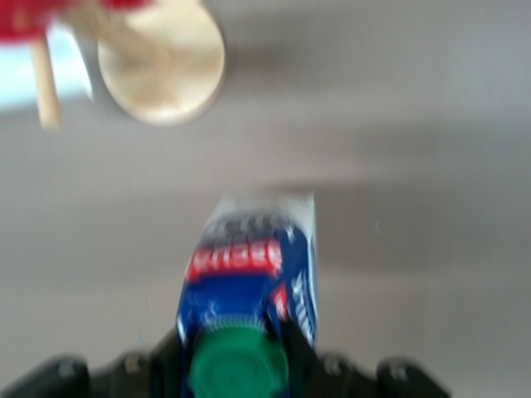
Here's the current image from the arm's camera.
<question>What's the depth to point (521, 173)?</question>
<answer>The depth is 38.2 centimeters.</answer>
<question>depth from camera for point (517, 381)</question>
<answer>Depth: 43.5 centimeters.</answer>
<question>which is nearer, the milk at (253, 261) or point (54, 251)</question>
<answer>I'd say the milk at (253, 261).</answer>
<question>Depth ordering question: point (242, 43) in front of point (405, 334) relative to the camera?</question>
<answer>yes</answer>
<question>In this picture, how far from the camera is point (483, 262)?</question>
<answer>40.5 centimeters.</answer>
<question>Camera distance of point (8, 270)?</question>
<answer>It's roughly 43.1 centimeters from the lens.</answer>
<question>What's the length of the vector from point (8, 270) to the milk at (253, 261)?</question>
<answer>It comes to 41.3 centimeters.</answer>
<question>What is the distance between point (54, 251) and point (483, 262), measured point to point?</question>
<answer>48.7 centimeters or so.</answer>
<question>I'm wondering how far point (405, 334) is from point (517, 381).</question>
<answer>~15.0 centimeters</answer>
